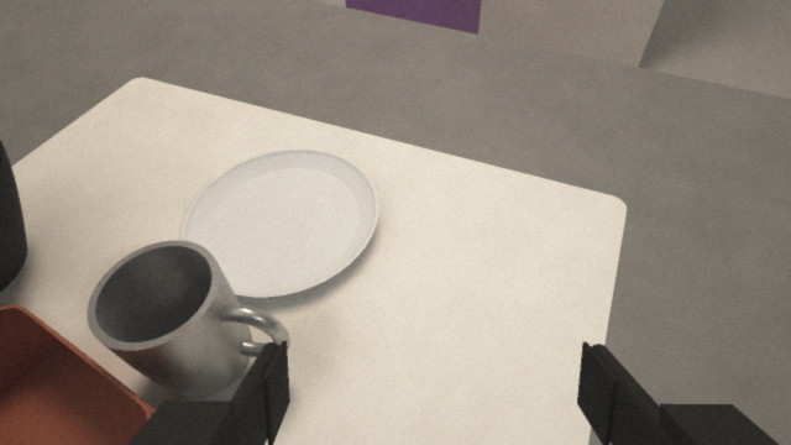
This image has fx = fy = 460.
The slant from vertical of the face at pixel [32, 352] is 0 deg.
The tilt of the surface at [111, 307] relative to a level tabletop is 90 deg.
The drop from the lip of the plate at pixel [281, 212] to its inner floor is 0.9 cm.
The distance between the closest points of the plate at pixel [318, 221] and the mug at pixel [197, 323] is 1.0 cm.
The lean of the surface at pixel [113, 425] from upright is 90 deg.
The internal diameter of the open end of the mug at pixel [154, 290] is 6.3 cm.
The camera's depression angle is 50 deg.
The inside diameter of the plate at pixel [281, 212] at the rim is 16.1 cm.
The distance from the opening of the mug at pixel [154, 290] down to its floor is 7.8 cm.
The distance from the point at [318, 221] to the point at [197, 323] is 16.3 cm.
